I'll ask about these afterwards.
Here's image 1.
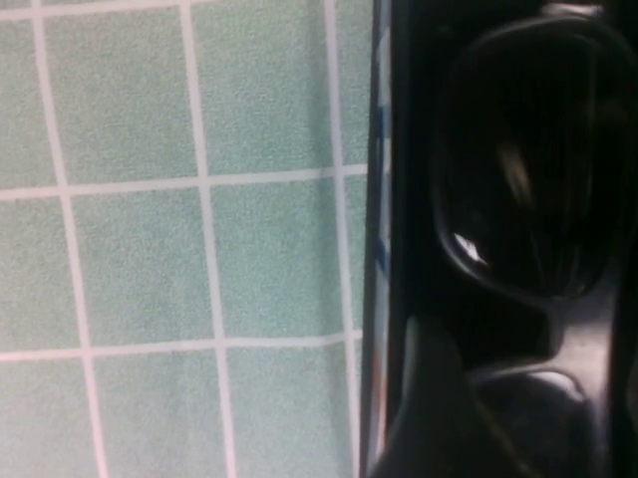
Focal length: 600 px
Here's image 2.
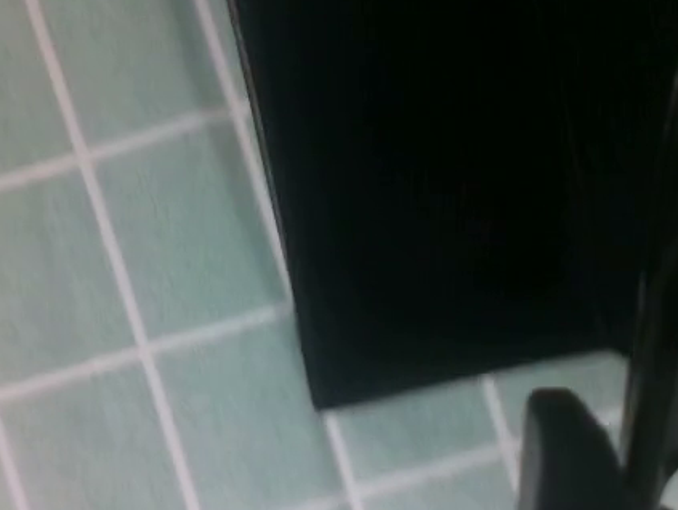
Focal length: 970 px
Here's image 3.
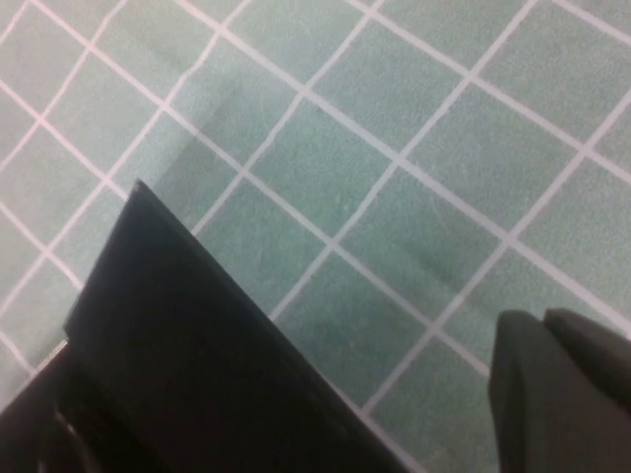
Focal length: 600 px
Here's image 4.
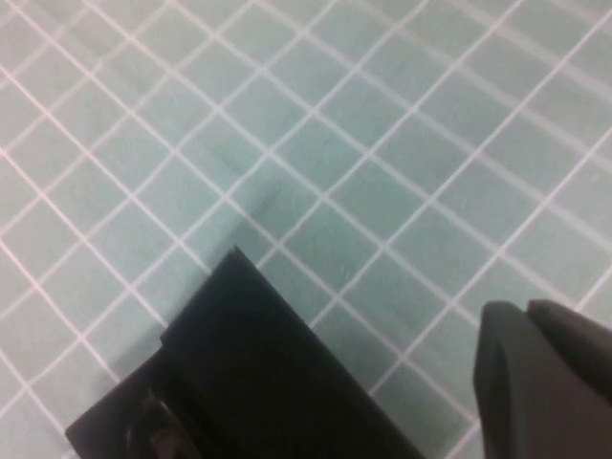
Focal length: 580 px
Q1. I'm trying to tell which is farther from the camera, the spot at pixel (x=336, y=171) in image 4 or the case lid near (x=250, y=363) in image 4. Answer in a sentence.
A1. The spot at pixel (x=336, y=171) in image 4 is further.

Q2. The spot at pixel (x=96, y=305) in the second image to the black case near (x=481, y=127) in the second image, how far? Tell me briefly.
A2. Roughly 10.3 centimetres in a straight line.

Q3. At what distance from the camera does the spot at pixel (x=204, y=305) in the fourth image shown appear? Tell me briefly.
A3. 30.0 centimetres, roughly.

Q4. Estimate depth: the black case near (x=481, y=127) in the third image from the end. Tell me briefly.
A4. Around 21.8 centimetres.

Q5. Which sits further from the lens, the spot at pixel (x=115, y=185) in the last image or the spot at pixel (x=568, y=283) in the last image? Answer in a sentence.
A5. The spot at pixel (x=115, y=185) in the last image sits farther back.

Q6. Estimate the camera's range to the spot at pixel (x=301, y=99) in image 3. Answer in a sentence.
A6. I'd estimate 26.1 centimetres.

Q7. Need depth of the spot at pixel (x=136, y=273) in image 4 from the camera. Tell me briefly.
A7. Close to 36.3 centimetres.

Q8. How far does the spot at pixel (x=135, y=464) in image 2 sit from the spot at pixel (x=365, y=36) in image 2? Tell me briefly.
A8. About 11.9 centimetres, straight-line.

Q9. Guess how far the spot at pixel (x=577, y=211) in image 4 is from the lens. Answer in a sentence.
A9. The spot at pixel (x=577, y=211) in image 4 sits about 34.4 centimetres away.

